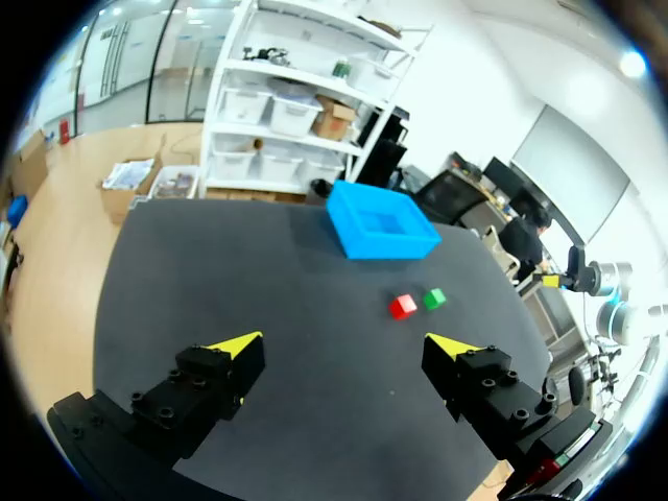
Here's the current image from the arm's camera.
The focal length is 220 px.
Query: Estimate how far from the lens the spot at (367, 198) is. Report lengths in inches. Roughly is fine.
Result: 20 inches
Query: Let me check the distance from the spot at (367, 198) to the spot at (200, 175). Report lengths in inches. Roughly is fine.
Result: 51 inches
Query: Tell me how far into the scene the spot at (256, 415) sits, measured from the camera. Report lengths in inches. Roughly is fine.
Result: 7 inches
Query: Estimate the camera's range to the spot at (200, 175). Report lengths in inches. Roughly is fine.
Result: 47 inches
